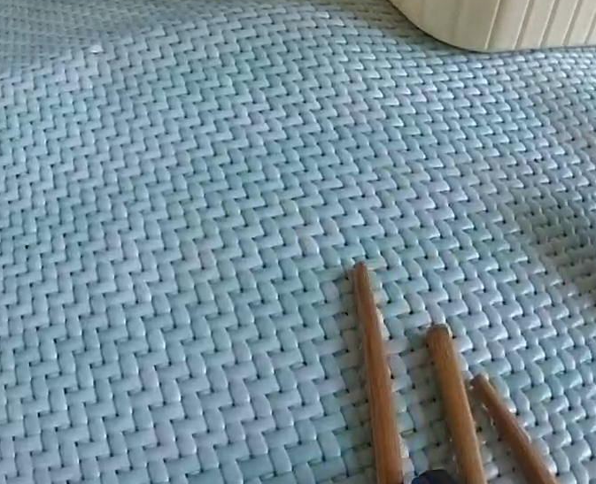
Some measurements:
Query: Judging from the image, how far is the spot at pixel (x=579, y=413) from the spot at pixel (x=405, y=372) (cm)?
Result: Roughly 5.1 centimeters in a straight line.
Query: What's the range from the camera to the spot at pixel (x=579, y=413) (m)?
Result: Estimated at 0.127 meters.
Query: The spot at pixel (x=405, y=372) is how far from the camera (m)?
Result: That's 0.131 meters.
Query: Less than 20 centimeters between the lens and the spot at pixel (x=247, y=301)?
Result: Yes.
